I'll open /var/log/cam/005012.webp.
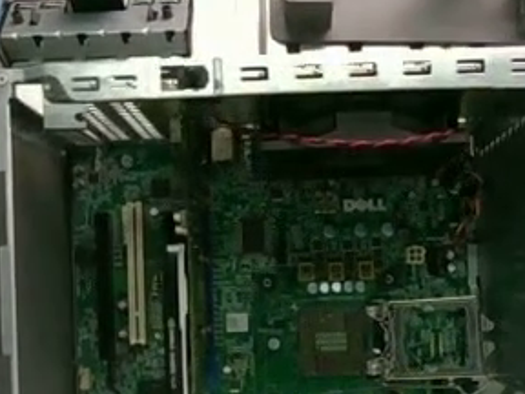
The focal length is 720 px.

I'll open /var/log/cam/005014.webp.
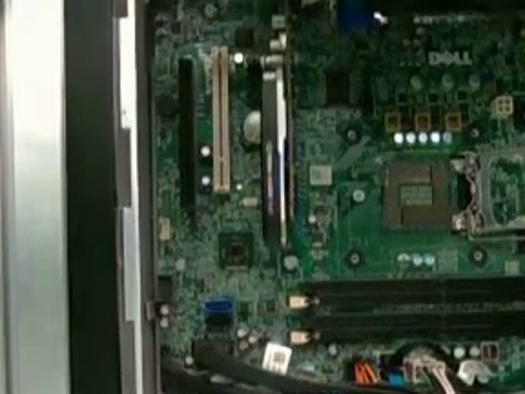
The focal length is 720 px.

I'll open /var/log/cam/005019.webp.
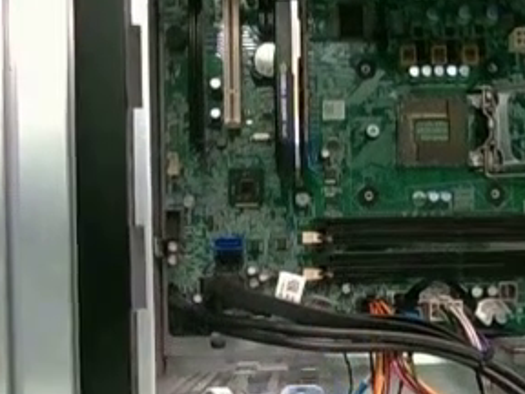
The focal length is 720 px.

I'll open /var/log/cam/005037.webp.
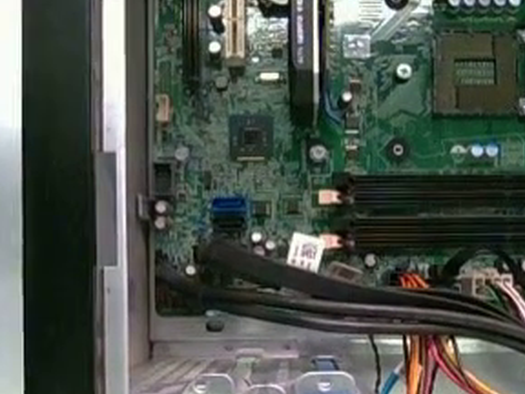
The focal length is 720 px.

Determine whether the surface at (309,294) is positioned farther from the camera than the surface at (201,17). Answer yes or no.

No.

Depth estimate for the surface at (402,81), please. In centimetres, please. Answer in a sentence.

Seen from the camera, the surface at (402,81) lies at a depth of 35.7 centimetres.

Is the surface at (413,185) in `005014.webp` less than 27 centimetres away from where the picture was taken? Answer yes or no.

No.

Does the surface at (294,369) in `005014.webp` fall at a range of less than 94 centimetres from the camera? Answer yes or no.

Yes.

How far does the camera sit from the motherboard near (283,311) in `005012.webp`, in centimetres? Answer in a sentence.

Seen from the camera, the motherboard near (283,311) in `005012.webp` lies at a depth of 44.1 centimetres.

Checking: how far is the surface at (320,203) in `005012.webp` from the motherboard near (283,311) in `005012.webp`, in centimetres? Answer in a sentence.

The 3D distance between the surface at (320,203) in `005012.webp` and the motherboard near (283,311) in `005012.webp` comes to 7.0 centimetres.

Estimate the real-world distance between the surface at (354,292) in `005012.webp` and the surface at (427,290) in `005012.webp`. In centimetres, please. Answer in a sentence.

Measured point to point, the surface at (354,292) in `005012.webp` and the surface at (427,290) in `005012.webp` are 4.5 centimetres apart.

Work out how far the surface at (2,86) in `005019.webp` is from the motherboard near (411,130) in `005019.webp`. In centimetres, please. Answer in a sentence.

Taking depth into account, the surface at (2,86) in `005019.webp` and the motherboard near (411,130) in `005019.webp` are 25.0 centimetres apart.

